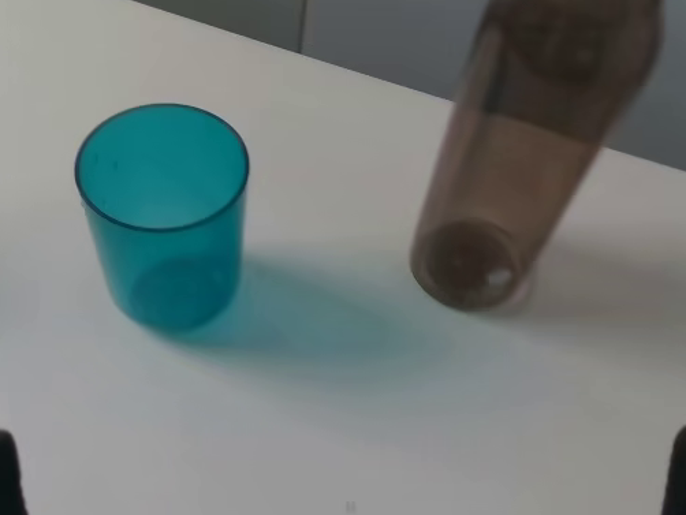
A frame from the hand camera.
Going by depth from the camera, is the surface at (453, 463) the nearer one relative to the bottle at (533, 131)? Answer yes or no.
No.

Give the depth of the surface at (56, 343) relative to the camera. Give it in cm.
The depth of the surface at (56, 343) is 39.9 cm.

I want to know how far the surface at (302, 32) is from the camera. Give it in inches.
The surface at (302, 32) lies at roughly 27.6 in from the camera.

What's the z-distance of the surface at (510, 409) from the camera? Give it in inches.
The z-distance from the camera to the surface at (510, 409) is 16.2 in.

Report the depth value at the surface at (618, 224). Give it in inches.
The surface at (618, 224) sits 19.1 in from the camera.

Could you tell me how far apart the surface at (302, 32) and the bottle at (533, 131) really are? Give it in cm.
Between the surface at (302, 32) and the bottle at (533, 131), the distance is 41.8 cm.

